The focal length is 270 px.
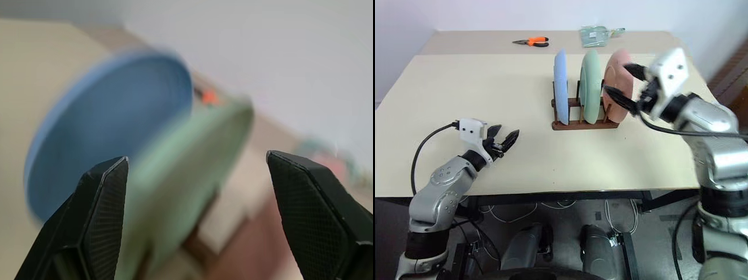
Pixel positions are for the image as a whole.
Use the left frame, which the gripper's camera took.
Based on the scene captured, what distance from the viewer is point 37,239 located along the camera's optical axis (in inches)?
2.31

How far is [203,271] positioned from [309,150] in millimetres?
429

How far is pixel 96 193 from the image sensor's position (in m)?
0.068

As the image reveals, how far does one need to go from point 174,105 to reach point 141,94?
5.1 centimetres

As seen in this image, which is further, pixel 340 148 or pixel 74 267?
pixel 340 148

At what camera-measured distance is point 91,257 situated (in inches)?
2.39

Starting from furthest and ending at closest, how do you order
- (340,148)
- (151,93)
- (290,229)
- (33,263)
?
1. (340,148)
2. (151,93)
3. (290,229)
4. (33,263)

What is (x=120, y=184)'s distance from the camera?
0.088 meters

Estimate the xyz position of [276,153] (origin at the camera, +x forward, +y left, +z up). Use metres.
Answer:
(0.101, -0.033, -0.005)

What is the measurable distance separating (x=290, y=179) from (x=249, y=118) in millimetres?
143

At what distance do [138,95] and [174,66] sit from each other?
1.83 inches

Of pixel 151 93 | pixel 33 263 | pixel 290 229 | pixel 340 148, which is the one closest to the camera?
pixel 33 263

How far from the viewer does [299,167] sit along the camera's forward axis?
8.1cm

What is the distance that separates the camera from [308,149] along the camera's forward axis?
0.613 metres

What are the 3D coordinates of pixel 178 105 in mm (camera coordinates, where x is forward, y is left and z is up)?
(277, 8, 36)

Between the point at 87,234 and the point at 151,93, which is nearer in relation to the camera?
the point at 87,234

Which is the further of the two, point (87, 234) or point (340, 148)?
point (340, 148)

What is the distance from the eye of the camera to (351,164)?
0.592m

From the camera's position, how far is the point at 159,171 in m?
0.125

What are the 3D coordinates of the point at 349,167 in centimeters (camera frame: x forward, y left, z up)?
(59.5, -35.5, -6.0)

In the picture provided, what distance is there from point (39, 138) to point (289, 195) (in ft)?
0.456

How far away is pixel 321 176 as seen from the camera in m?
0.075

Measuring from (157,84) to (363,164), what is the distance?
0.535 metres
